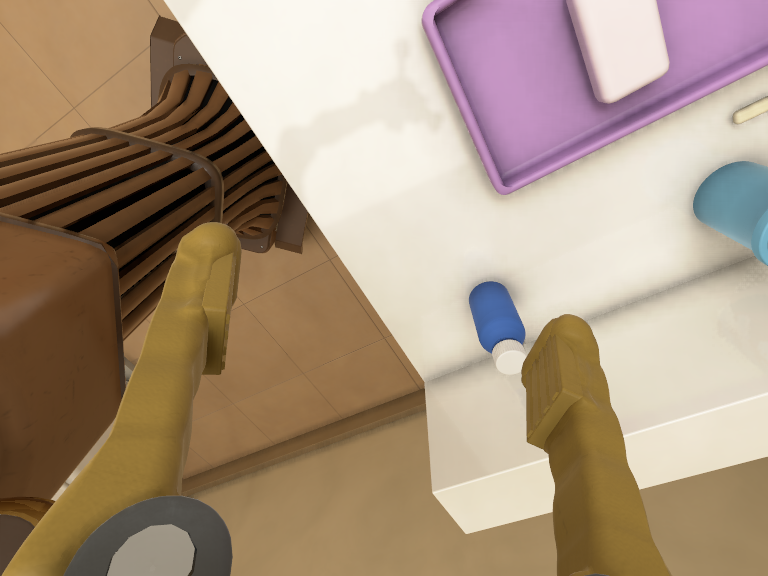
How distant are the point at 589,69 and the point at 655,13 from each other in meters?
0.049

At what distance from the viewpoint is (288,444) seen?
1903mm

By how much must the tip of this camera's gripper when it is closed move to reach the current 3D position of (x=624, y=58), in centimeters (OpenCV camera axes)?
(17.5, -17.6, 15.9)

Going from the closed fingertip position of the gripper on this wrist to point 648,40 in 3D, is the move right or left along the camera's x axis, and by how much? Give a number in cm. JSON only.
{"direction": "right", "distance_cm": 18.9}

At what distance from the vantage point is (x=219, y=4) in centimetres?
31.6

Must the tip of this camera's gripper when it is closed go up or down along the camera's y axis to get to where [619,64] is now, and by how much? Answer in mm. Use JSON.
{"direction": "up", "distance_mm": 172}

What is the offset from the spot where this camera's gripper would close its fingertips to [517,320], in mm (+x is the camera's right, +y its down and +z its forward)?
(121, 25, 235)

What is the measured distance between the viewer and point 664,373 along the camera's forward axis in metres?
0.355

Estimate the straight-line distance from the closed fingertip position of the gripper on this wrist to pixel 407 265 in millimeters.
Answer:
293

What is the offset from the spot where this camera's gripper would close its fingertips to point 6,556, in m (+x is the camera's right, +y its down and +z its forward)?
(-0.197, 0.132, 0.069)

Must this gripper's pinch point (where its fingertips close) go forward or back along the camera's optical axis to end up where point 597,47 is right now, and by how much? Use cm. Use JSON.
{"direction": "forward", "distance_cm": 15.7}

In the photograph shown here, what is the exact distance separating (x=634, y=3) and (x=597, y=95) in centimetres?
6.1

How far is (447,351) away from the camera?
0.483m

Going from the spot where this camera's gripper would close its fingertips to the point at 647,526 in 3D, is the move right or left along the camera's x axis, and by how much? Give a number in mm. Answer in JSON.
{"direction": "right", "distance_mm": 47}

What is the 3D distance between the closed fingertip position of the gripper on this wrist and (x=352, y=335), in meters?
1.483

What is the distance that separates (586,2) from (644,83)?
0.249ft

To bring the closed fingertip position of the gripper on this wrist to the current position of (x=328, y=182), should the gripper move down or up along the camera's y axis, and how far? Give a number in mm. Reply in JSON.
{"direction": "up", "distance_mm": 107}

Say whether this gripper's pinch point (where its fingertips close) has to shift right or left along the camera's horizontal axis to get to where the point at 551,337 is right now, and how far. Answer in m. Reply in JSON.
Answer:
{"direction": "right", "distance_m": 0.051}

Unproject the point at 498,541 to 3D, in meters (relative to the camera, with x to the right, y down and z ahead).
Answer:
(0.324, 0.717, 1.128)

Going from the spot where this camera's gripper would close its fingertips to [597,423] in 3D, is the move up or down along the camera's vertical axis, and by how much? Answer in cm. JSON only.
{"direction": "down", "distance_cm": 2.7}
